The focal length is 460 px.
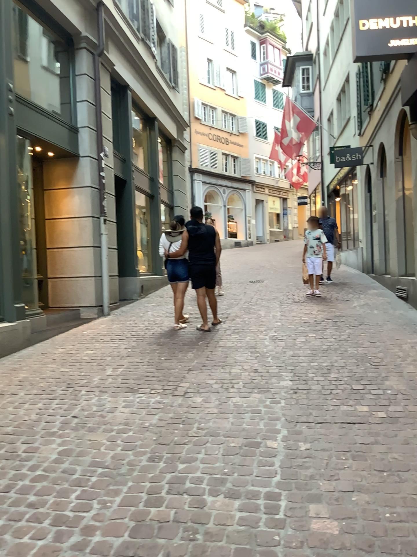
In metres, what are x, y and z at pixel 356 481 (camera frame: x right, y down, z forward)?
(0.75, 1.05, 2.32)

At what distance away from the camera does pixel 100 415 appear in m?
3.36

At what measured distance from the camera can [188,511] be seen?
84.6 inches

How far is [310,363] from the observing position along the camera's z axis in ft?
14.4

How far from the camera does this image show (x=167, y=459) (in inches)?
105

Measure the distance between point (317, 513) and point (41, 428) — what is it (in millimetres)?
1961

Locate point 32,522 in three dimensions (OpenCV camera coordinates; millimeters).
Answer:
(-811, 1156, 2143)

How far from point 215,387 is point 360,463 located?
5.20 feet

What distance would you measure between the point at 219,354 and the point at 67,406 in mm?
1790

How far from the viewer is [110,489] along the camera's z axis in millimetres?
2377

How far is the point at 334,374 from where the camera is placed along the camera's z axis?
4023 millimetres

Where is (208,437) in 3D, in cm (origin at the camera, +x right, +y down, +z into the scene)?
(1, 104, 292)

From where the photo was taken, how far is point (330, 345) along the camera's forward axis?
4.92m

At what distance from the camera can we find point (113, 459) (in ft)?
8.85

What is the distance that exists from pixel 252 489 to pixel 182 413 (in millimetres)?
1114

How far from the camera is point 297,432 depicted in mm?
2918
